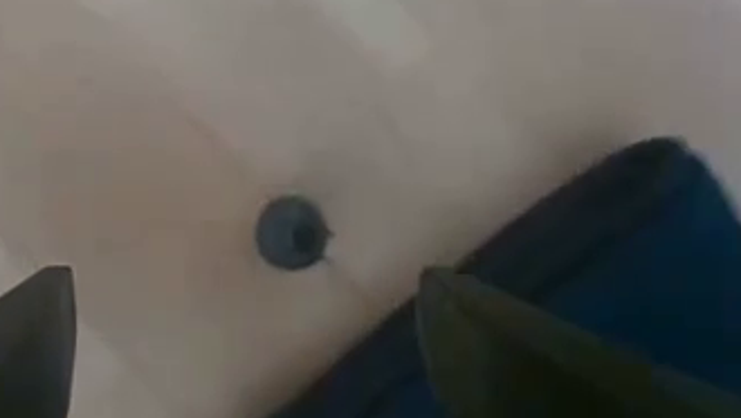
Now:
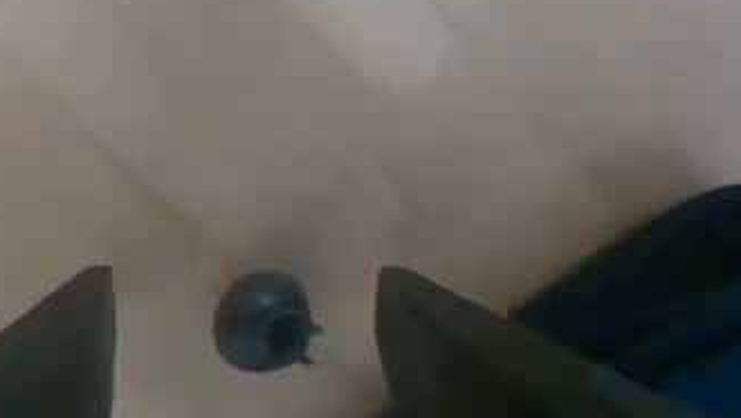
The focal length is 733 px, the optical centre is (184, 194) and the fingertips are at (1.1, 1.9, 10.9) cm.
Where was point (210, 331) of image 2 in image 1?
[252, 236]
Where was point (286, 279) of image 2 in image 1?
[308, 202]
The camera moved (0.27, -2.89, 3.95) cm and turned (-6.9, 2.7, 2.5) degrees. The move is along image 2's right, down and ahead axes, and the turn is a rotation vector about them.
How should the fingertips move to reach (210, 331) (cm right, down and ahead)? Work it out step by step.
Same point in image 1: (252, 236)
Lens distortion: small
Corrected for the turn = (252, 236) rotated by (6.9, -2.7, -2.5) degrees = (217, 145)
Disparity in y = 145 - 331 = -186 px
Pixels from centre = 145 - 194 = -49 px
Depth = (focal length * move down - pixels from centre * move ahead) / disparity = (733 * (-2.89) - (-49) * 3.95) / (-186) = (-2118.37 - (-193.55)) / (-186) = -1924.82 / (-186) = 10.3 cm
Right of the camera = (x - centre x) * depth / focal length = (210 - 184) * 10.3 / 733 = 0.4 cm
Down from the camera = (y - centre y) * depth / focal length = (331 - 194) * 10.3 / 733 = 1.9 cm
Offset = (right, down, depth) - fingertips = (0.4, 1.9, 10.3) - (1.1, 1.9, 10.9) = (-0.7, 0.0, -0.6) cm
Is that point where the fingertips would close? yes
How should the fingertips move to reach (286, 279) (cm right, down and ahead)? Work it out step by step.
Same point in image 1: (308, 202)
Lens distortion: small
Corrected for the turn = (308, 202) rotated by (6.9, -2.7, -2.5) degrees = (272, 109)
Disparity in y = 109 - 279 = -170 px
Pixels from centre = 109 - 194 = -85 px
Depth = (focal length * move down - pixels from centre * move ahead) / disparity = (733 * (-2.89) - (-85) * 3.95) / (-170) = (-2118.37 - (-335.75)) / (-170) = -1782.62 / (-170) = 10.5 cm
Right of the camera = (x - centre x) * depth / focal length = (286 - 184) * 10.5 / 733 = 1.5 cm
Down from the camera = (y - centre y) * depth / focal length = (279 - 194) * 10.5 / 733 = 1.2 cm
Offset = (right, down, depth) - fingertips = (1.5, 1.2, 10.5) - (1.1, 1.9, 10.9) = (0.4, -0.7, -0.4) cm
Is that point where the fingertips would close? yes
